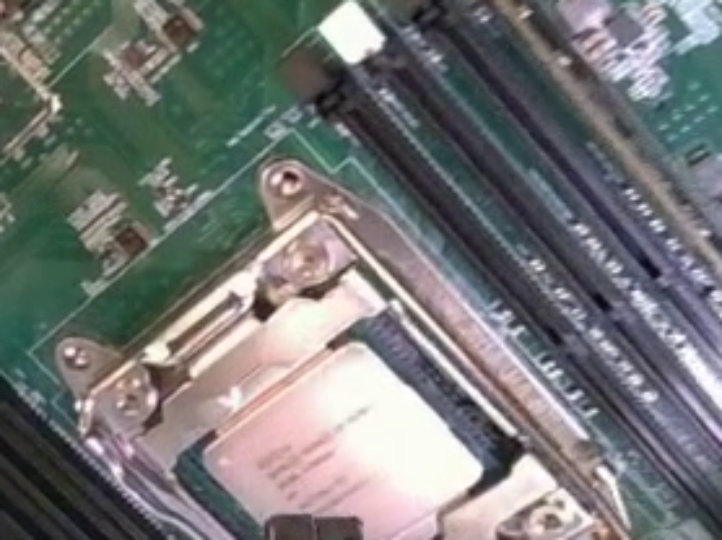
<question>In this picture, how far from the camera is the motherboard socket @ x=325, y=424? Reply in plain English.</question>
<answer>It's roughly 7.7 inches from the lens.</answer>
<question>Does the spot at x=570, y=63 or the spot at x=94, y=507 sit farther from the camera? Reply in plain English.</question>
<answer>The spot at x=94, y=507 is the farther one.</answer>
<question>Let me know the depth of the spot at x=437, y=336. Reply in plain English.</question>
<answer>Maybe 7.6 inches.</answer>
<question>Distance, the spot at x=468, y=489 to the motherboard socket @ x=325, y=424? Reply in plain English.</question>
<answer>Roughly 1.2 inches in a straight line.</answer>
<question>From the camera, how far is the spot at x=388, y=429? Reply in plain English.</question>
<answer>I'd say 7.7 inches.</answer>
<question>Tell me the distance from the viewpoint to the spot at x=468, y=489. Reply in plain English.</question>
<answer>Estimated at 7.9 inches.</answer>
